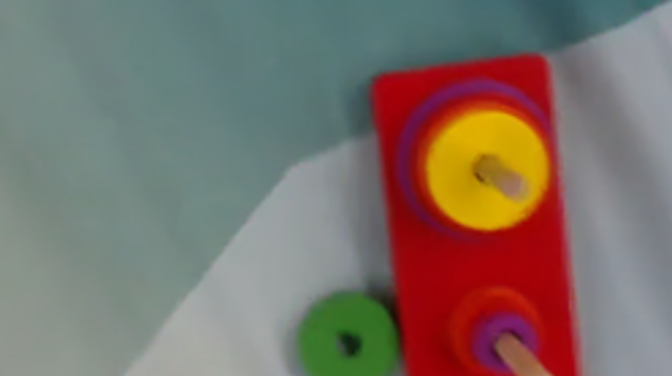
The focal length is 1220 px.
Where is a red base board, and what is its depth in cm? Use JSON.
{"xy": [453, 261], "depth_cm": 40.8}
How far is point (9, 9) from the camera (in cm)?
39.3
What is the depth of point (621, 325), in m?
0.43
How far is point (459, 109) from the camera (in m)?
0.38
